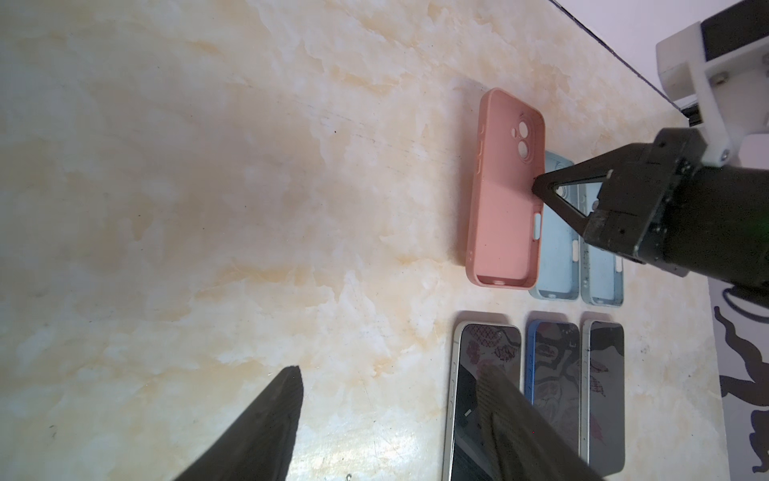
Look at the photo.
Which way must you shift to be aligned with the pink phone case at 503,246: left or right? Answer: Right, I think.
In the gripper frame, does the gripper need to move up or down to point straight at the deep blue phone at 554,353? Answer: To aim directly at the deep blue phone at 554,353, the end effector must shift, in its own frame, down.
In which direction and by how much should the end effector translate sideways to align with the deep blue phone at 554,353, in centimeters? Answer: My estimate is 16.4 centimeters to the right.
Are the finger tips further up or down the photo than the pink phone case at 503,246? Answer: In the photo, the finger tips appear further down.
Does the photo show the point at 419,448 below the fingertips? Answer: Yes.
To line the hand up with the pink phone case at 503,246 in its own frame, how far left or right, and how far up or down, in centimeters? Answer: You'd move 9.7 centimeters to the right and 2.5 centimeters down.
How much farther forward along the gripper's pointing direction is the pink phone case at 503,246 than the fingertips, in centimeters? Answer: Around 13.4 centimeters forward.
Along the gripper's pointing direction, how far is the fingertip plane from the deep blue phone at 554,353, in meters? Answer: Looks like 0.123 meters.
